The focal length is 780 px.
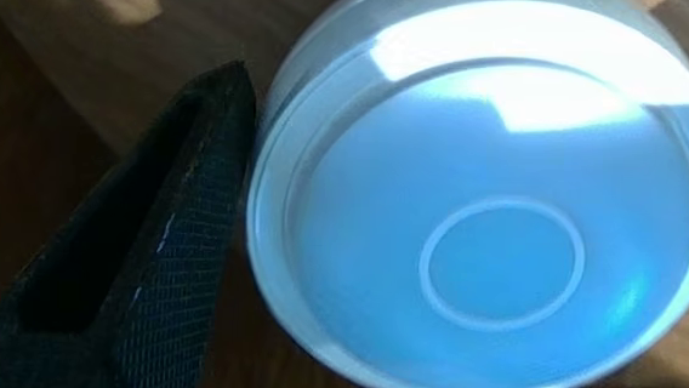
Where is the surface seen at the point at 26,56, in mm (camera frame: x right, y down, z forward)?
(-66, -30, 172)

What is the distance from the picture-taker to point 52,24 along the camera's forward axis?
0.556 ft

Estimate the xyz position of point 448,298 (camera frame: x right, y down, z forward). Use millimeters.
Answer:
(15, 14, 111)

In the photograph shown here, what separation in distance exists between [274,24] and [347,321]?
7.5cm

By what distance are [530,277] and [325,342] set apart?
0.03 metres

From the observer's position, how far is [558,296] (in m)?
0.11

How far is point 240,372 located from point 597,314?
8.6 centimetres

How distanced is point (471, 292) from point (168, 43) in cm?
9.3

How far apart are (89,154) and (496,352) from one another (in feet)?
0.34

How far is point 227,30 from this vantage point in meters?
0.17

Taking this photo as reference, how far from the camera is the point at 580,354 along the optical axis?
11.5cm

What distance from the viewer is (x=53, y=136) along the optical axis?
17.0cm

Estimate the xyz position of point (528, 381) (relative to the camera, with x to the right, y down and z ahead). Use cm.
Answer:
(2.8, 2.8, 11.8)

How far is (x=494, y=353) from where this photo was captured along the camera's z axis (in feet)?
0.38

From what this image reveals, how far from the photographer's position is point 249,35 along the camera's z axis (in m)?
0.17

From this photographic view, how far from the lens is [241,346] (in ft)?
0.58

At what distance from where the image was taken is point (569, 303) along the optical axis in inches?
4.34
